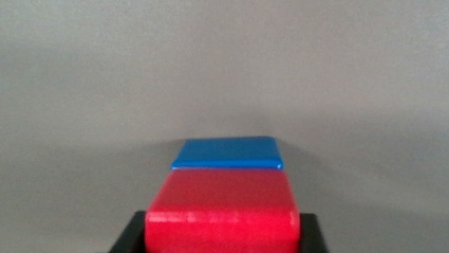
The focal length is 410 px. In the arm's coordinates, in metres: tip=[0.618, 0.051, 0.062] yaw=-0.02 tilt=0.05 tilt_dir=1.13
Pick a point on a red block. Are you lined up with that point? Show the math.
Red block: pixel (222, 227)
Going straight down, the gripper lands at: (229, 235)
Offset right in the picture ≈ -0.001 m
Offset up in the picture ≈ 0.015 m
Picture right, in the arm's axes = (cos(yaw), sin(yaw)) = (cos(-0.02), sin(-0.02)) = (1.000, -0.020)
Picture up, in the arm's axes = (-sin(yaw), cos(yaw)) = (0.020, 1.000)
Move = offset right · picture right + offset up · picture up = -0.001 · (1.000, -0.020) + 0.015 · (0.020, 1.000) = (-0.001, 0.015) m
Goal = tip + move = (0.618, 0.051) + (-0.001, 0.015) = (0.617, 0.066) m
Distance to move = √((-0.001)² + 0.015²) = 0.015 m
Lined up (within 0.02 m)? 0.015 < 0.02, so yes
